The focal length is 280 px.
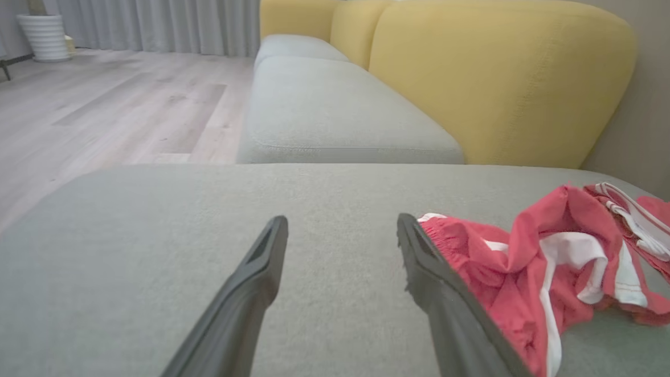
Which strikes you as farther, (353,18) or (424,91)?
(353,18)

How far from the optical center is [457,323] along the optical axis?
60mm

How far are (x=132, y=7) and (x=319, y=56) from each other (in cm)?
273.4

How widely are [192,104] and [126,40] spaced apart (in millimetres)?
2230

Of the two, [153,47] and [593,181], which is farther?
[153,47]

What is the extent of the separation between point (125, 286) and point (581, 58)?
2.762ft

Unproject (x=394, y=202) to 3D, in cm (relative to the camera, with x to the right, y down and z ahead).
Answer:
(7.9, 1.9, 36.8)

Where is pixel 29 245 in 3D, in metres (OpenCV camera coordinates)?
(-0.308, 0.057, 0.268)

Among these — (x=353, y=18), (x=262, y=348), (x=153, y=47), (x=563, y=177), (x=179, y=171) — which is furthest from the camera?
(x=153, y=47)

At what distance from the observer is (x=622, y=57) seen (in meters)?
0.575

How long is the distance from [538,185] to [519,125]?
23.3 centimetres

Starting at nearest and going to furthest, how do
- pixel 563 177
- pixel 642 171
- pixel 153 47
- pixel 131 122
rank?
1. pixel 563 177
2. pixel 642 171
3. pixel 131 122
4. pixel 153 47

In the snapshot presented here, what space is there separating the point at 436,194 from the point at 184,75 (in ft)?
8.494

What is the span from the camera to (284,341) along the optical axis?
20.5 centimetres

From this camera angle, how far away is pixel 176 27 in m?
3.133

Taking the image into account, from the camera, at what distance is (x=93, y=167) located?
1052 mm

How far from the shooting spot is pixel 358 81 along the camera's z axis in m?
1.080

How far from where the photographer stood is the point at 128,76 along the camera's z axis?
218.9 centimetres

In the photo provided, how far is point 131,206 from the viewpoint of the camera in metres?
0.328

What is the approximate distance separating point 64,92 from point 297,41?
1.554 metres

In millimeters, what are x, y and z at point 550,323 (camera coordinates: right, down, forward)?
(166, 104, 201)

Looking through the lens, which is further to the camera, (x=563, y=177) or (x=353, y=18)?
(x=353, y=18)

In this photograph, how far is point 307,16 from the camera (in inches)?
99.04
